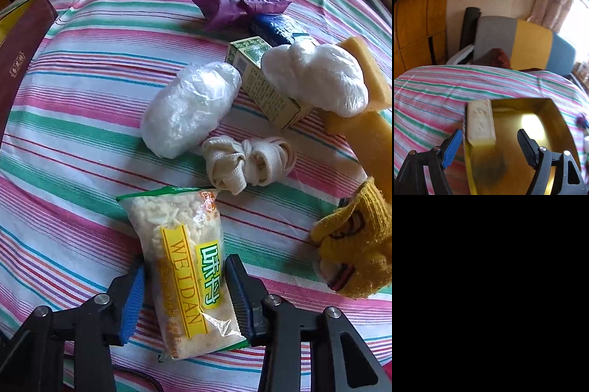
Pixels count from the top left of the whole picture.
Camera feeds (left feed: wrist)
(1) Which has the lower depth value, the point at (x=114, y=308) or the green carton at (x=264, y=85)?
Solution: the point at (x=114, y=308)
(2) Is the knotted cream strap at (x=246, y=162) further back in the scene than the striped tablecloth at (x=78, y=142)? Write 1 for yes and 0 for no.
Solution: 0
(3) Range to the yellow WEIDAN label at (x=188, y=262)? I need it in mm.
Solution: 101 millimetres
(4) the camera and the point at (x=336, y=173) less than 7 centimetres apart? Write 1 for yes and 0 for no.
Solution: 0
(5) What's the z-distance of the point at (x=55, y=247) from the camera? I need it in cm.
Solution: 13 centimetres
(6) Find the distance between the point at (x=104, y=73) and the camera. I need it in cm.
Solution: 15 centimetres
